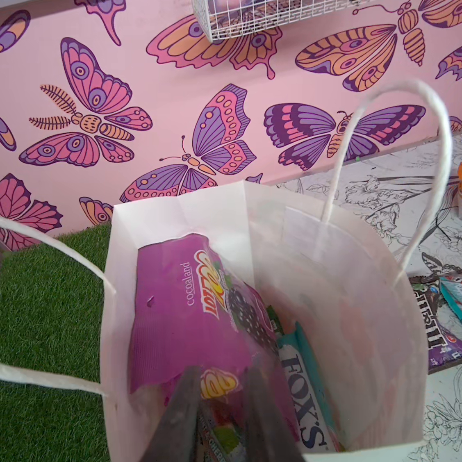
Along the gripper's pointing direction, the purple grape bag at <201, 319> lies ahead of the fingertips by 72 millimeters.
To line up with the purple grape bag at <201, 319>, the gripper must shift left.
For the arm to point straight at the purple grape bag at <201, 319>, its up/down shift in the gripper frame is 45 millimeters down.
